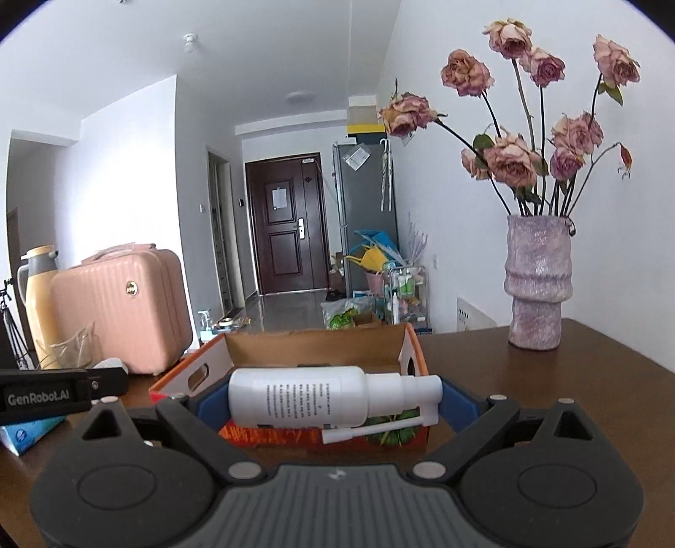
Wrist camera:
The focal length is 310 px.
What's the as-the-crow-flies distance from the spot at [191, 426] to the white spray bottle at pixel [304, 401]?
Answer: 5 cm
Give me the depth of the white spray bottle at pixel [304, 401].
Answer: Approximately 11 cm.
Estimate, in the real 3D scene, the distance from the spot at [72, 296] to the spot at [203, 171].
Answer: About 310 cm apart.
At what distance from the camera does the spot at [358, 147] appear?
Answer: The spot at [358, 147] sits about 275 cm away.
